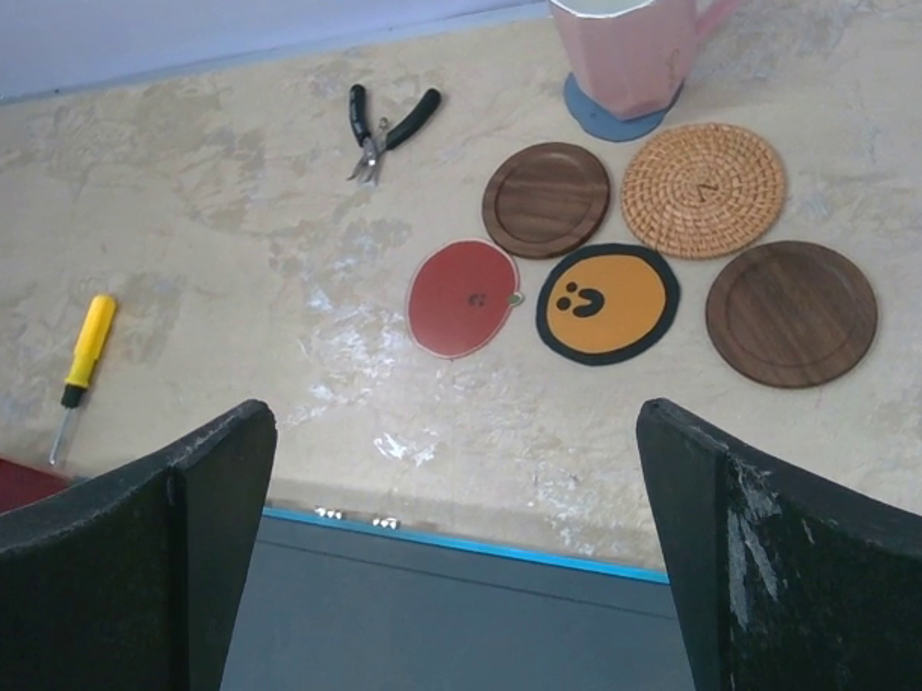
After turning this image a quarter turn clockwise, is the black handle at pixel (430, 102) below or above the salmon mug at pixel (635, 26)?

above

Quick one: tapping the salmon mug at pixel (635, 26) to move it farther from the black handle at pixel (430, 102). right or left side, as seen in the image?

left

